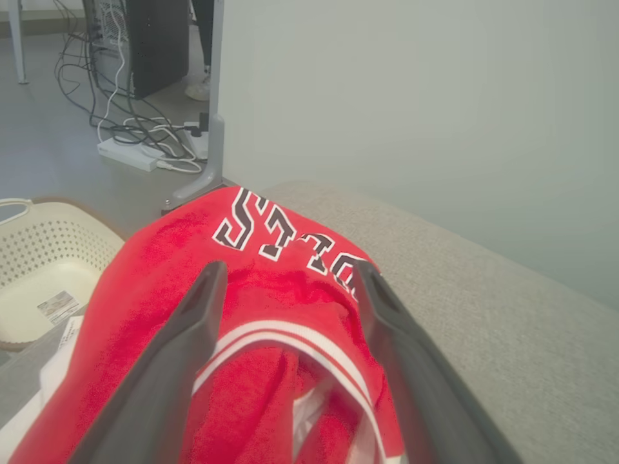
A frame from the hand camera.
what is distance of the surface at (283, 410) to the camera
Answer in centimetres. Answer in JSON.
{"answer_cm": 11.4}
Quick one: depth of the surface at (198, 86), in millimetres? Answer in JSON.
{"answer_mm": 1613}
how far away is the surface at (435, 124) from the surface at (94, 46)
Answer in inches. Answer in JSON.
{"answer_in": 54.3}
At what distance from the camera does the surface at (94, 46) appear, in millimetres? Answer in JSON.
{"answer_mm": 1228}
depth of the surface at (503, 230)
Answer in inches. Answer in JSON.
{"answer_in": 23.7}
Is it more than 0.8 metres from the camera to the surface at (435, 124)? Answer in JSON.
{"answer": false}
